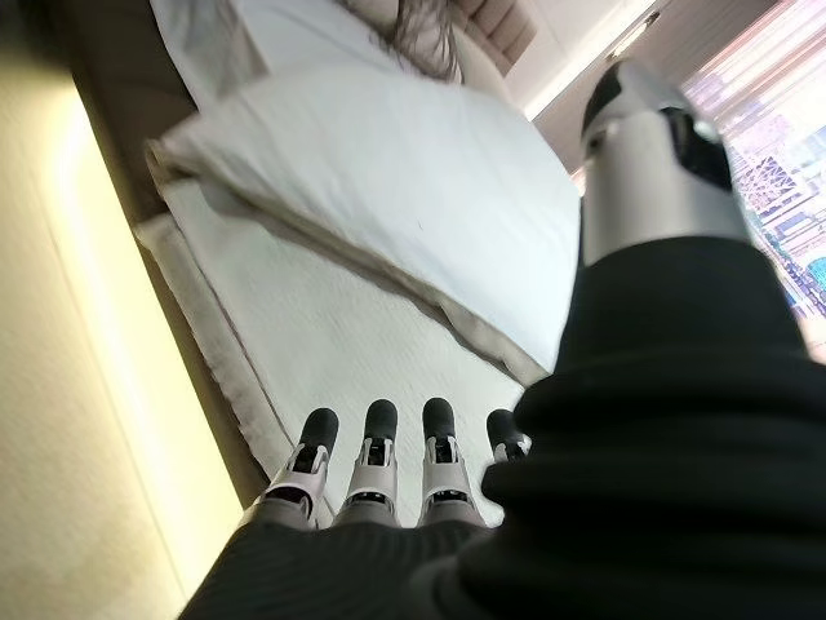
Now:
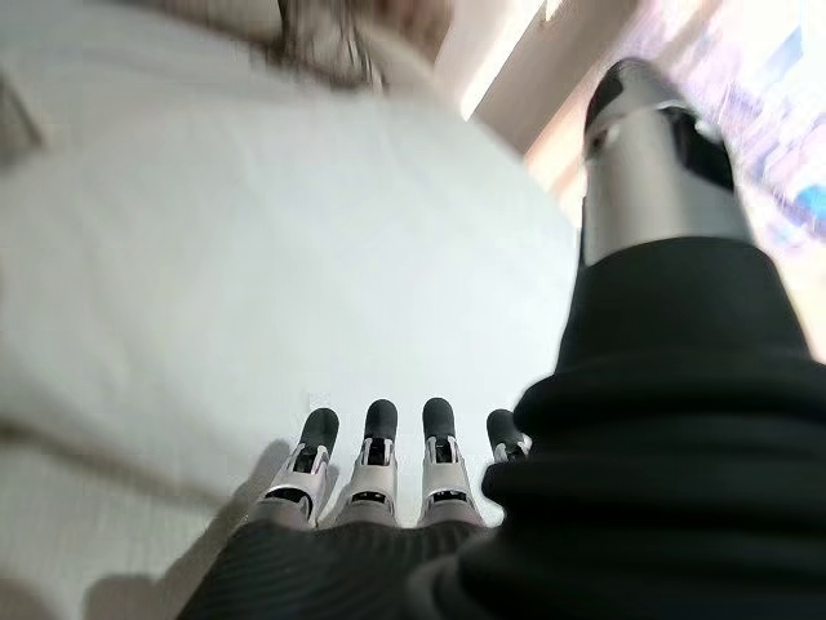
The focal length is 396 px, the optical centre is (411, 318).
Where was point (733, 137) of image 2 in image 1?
[763, 201]
